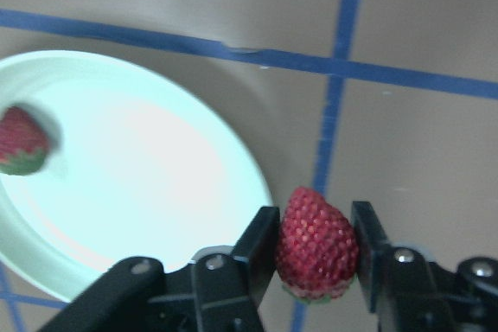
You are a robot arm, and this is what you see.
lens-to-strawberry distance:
13.1 cm.
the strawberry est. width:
2.7 cm.
